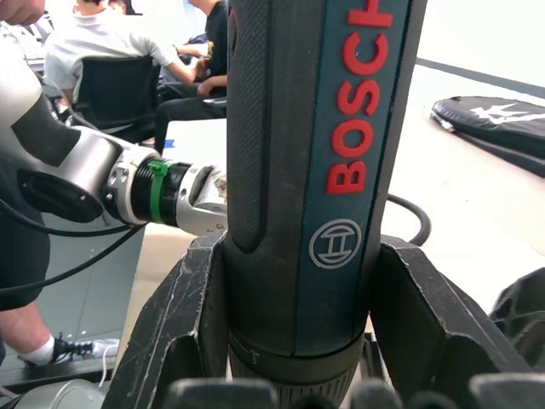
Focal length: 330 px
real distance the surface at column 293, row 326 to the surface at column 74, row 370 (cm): 109.1
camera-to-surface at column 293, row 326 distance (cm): 7.4
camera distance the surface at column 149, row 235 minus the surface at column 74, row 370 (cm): -55.0
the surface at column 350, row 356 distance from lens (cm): 8.4
